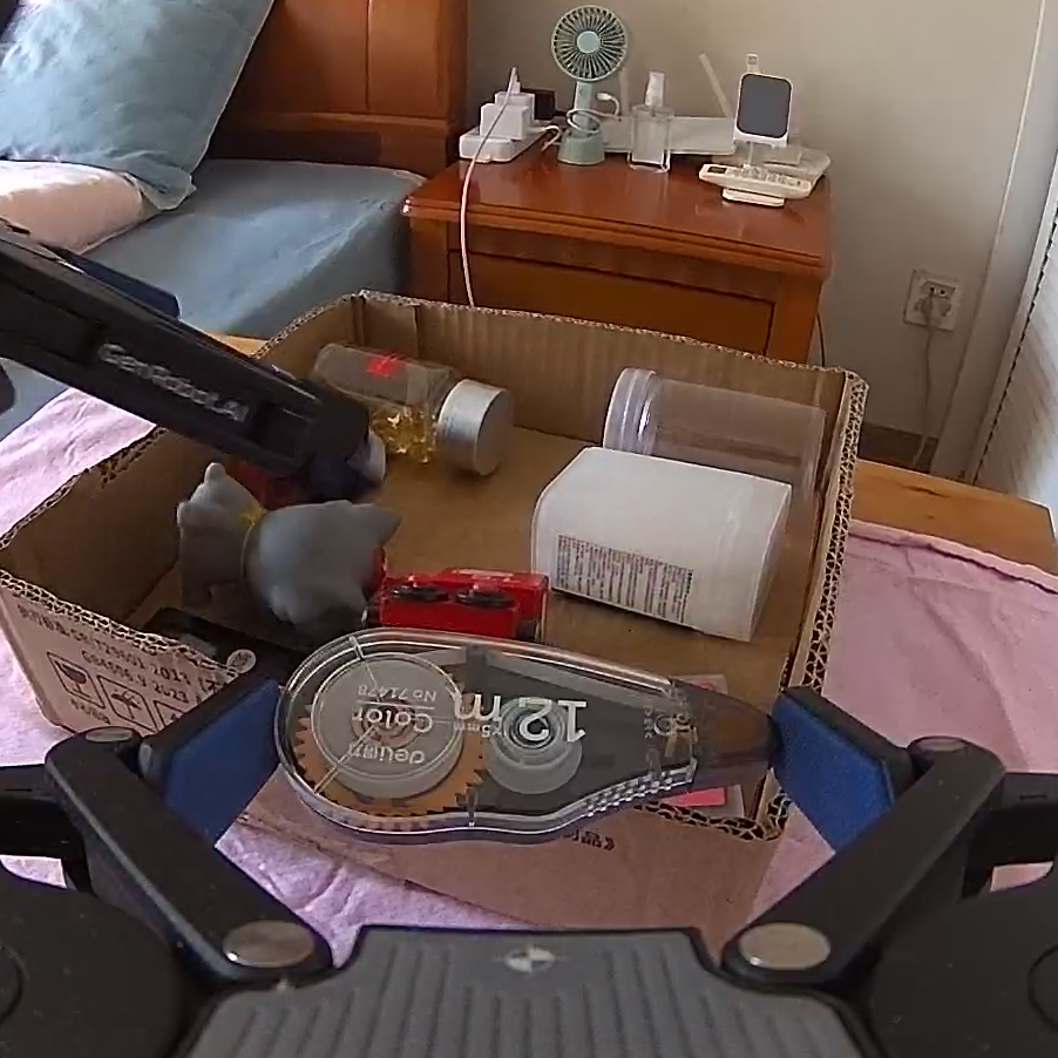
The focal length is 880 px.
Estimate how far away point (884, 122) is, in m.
1.102
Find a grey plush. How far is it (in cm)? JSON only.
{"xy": [283, 547], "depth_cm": 28.7}
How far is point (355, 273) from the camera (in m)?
0.940
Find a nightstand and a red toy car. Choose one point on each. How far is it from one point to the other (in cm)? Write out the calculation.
Nightstand: at (617, 248), depth ≈ 91.9 cm
Red toy car: at (459, 599), depth ≈ 26.3 cm
Offset across the image ≈ 31.6 cm
Depth offset = 91.9 - 26.3 = 65.6 cm
Distance = sqrt(offset across the image^2 + depth offset^2) = sqrt(31.6^2 + 65.6^2) = 72.8 cm
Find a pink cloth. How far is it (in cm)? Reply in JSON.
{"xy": [957, 623], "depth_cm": 33.9}
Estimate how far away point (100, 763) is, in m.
0.083
